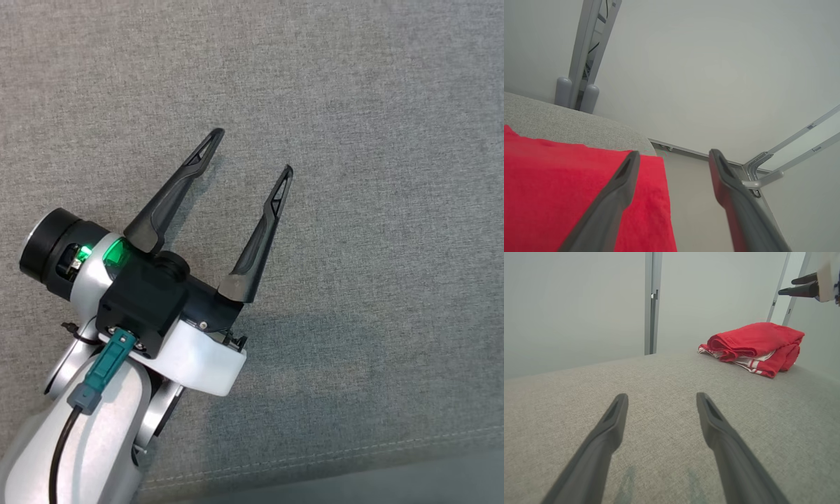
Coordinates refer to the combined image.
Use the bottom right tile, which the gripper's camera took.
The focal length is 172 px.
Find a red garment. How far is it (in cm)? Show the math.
Location: (752, 343)
Endpoints: (716, 334), (797, 357)
Size in pixels = sqrt((797 - 716)^2 + (357 - 334)^2) = 84 px
True size ≈ 18.0 cm
Depth = focal length * true size / size in pixels = 172 * 18.0 / 84 = 36.9 cm
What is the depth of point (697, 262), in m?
0.739
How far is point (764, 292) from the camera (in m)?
1.115
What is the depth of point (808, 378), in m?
0.350
